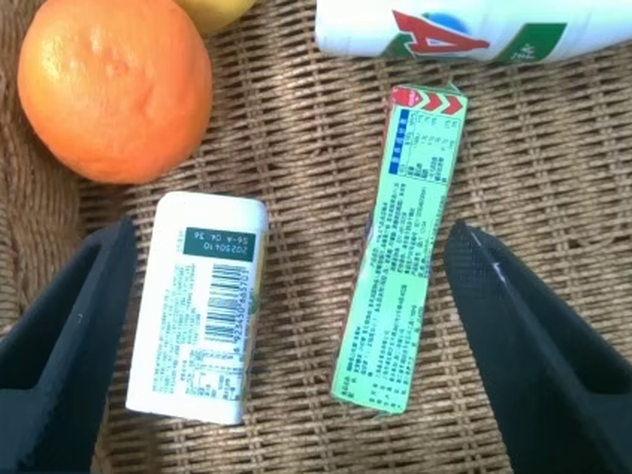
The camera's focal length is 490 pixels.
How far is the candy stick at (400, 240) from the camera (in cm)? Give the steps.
True span ≈ 12.7 cm
Endpoints: (367, 407), (431, 86)
Span in pixels = √((431 - 367)² + (407 - 86)²) = 327 px
Depth = focal length · true span / span in pixels = 490 · 12.7 / 327 = 19.0 cm
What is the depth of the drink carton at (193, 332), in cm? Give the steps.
True span ≈ 7.8 cm
Endpoints: (182, 418), (212, 194)
Span in pixels = √((212 - 182)² + (418 - 194)²) = 226 px
Depth = focal length · true span / span in pixels = 490 · 7.8 / 226 = 16.9 cm
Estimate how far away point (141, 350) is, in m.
0.17
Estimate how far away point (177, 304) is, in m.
0.17
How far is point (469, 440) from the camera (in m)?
0.20
